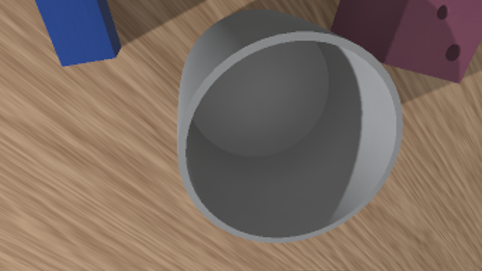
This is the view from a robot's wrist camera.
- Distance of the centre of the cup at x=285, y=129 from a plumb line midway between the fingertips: 1.4 centimeters
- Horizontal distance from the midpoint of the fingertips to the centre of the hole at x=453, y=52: 9.9 centimeters
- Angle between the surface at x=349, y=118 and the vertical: 2 deg
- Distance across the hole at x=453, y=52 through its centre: 0.8 centimeters
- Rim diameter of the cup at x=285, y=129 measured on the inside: 9.4 centimeters
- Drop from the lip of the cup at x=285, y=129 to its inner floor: 8.2 centimeters
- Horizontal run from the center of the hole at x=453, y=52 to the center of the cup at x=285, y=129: 8.5 centimeters
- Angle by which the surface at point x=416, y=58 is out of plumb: 90 deg
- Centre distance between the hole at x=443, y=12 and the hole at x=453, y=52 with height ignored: 2.0 centimeters
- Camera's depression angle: 64 deg
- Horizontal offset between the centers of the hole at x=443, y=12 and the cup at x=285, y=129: 8.6 centimeters
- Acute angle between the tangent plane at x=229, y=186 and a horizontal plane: 89 deg
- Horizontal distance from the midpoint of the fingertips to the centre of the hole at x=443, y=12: 9.8 centimeters
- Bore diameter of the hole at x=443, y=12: 0.6 centimeters
